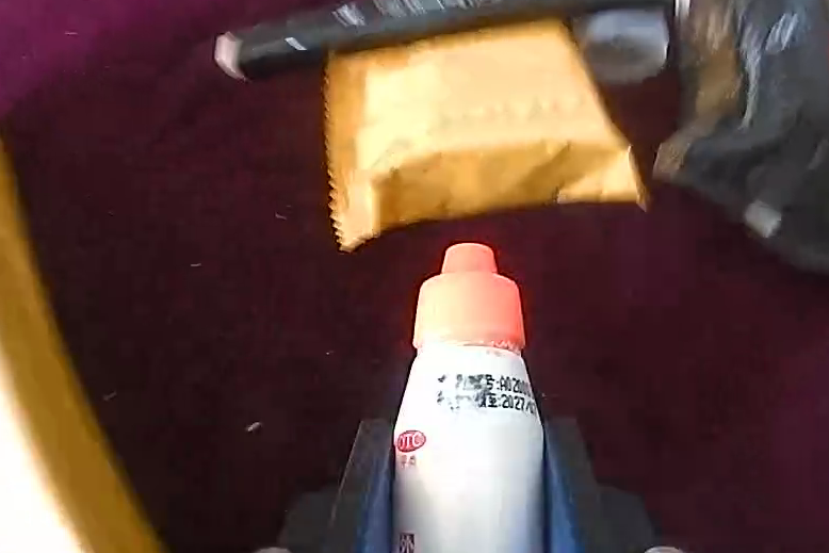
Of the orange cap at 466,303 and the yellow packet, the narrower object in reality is the orange cap.
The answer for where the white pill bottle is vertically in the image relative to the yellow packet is down.
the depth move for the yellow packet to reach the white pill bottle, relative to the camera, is closer
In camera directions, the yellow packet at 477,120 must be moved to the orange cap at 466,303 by 0.3cm to the left, 4.3cm down and 3.9cm back.
